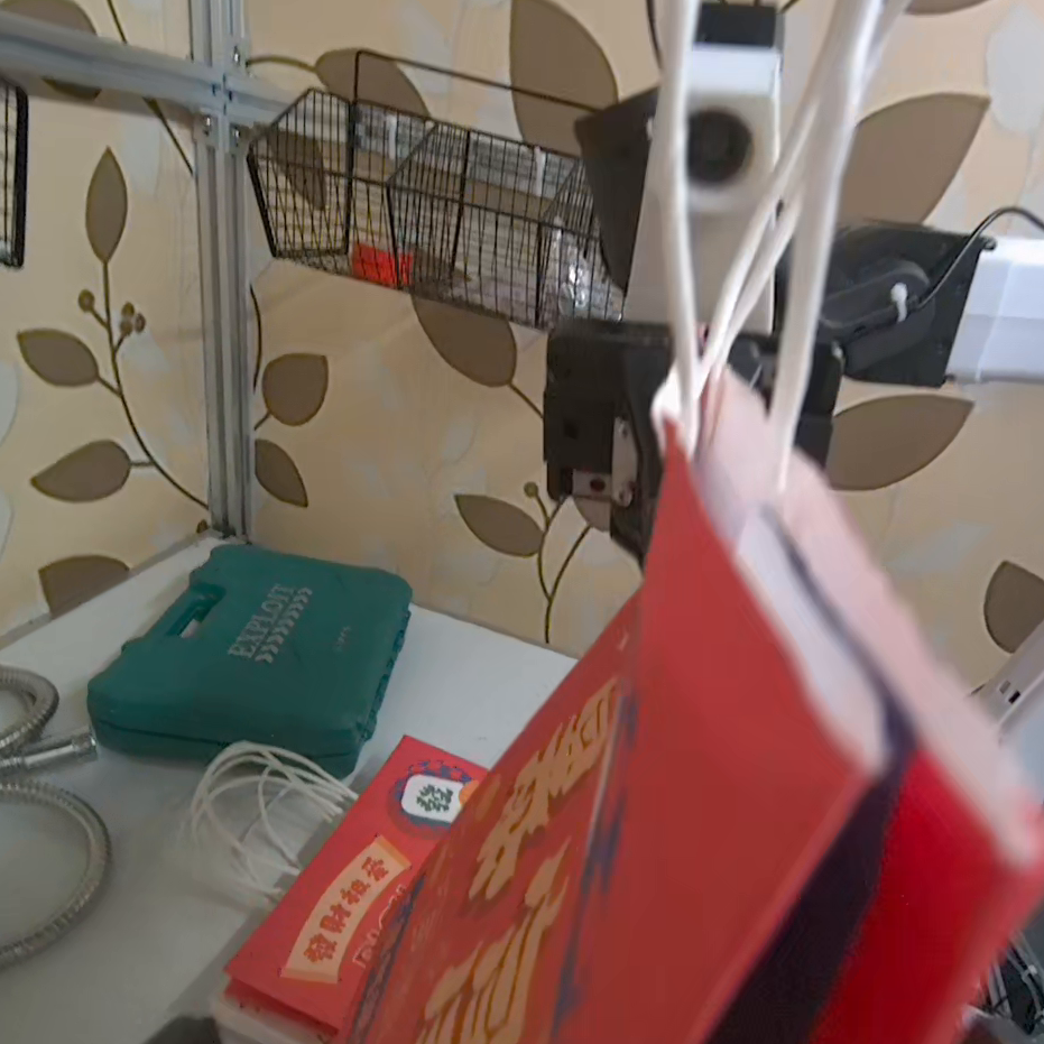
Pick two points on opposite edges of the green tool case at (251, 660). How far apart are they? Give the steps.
Real size ≈ 19.0 cm
Edge pixels: (137, 639), (385, 686)
Size in pixels = √((385 - 137)² + (686 - 639)²) = 252 px
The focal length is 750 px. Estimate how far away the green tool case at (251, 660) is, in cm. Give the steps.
Distance = focal length · real size / size in pixels = 750 · 19.0 / 252 = 56.5 cm
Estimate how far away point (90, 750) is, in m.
0.531
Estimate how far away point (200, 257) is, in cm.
76.0
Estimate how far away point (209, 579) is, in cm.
66.8
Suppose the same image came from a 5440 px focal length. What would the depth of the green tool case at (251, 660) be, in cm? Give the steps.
Distance = focal length · real size / size in pixels = 5440 · 19.0 / 252 = 410.2 cm
